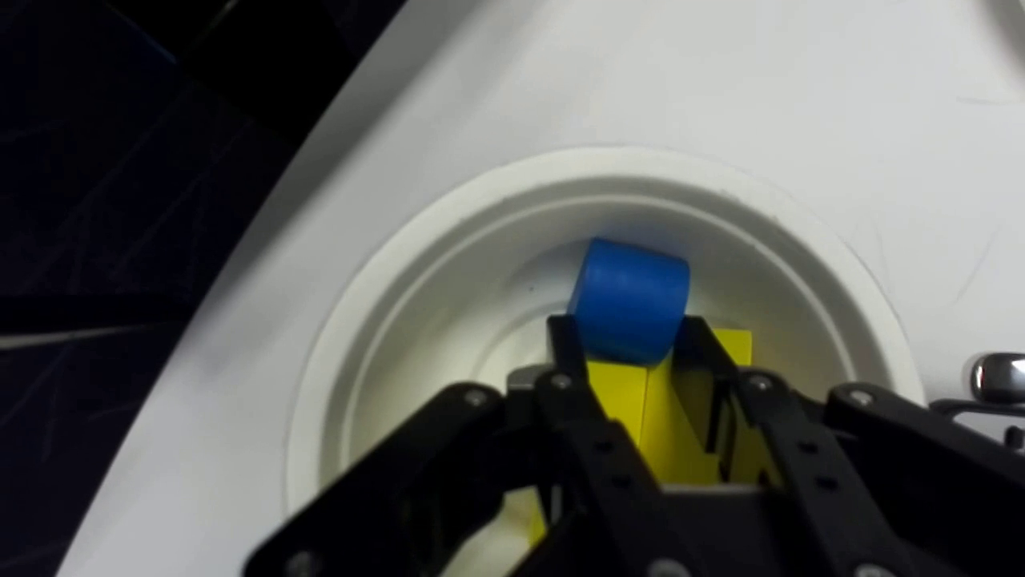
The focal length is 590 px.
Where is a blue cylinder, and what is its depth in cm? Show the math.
Location: (628, 303)
Opposite edges: (611, 360), (644, 250)
Apparent size = √((644 − 611)² + (360 − 250)²) = 115 px
Physical size ≈ 3.3 cm
Distance = focal length × physical size ÷ apparent size = 590 × 3.3 ÷ 115 = 16.9 cm
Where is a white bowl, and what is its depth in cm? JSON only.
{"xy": [446, 303], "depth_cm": 16.5}
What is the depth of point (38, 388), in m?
0.897
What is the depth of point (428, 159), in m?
0.188
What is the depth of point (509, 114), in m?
0.190
